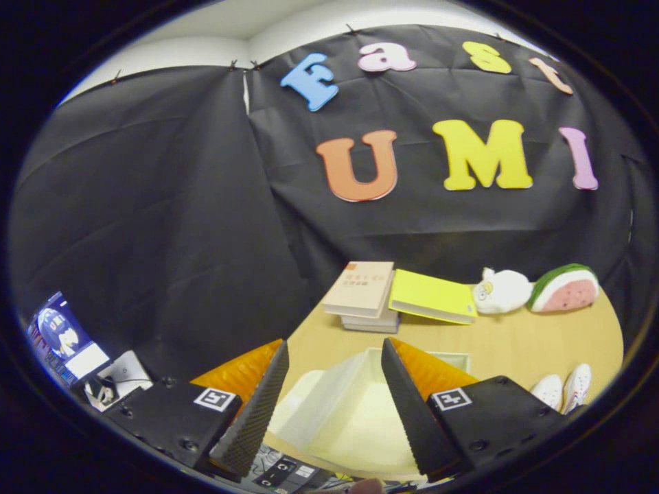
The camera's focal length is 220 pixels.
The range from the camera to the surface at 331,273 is 41.8 inches.
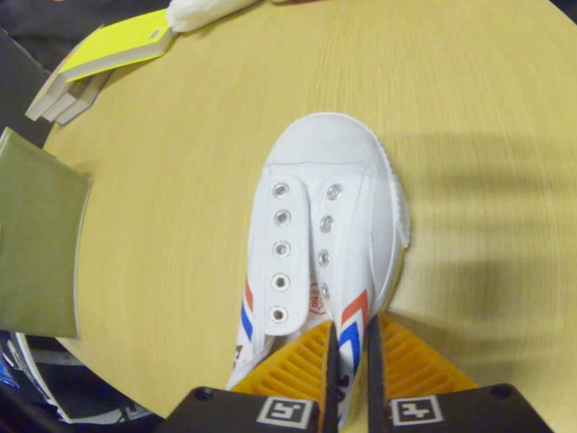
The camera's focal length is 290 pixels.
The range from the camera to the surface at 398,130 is 7.2 inches.
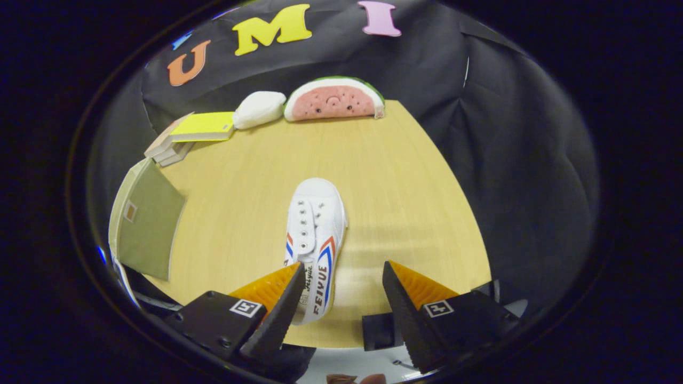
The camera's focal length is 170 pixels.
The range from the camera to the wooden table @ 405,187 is 11.6 inches.
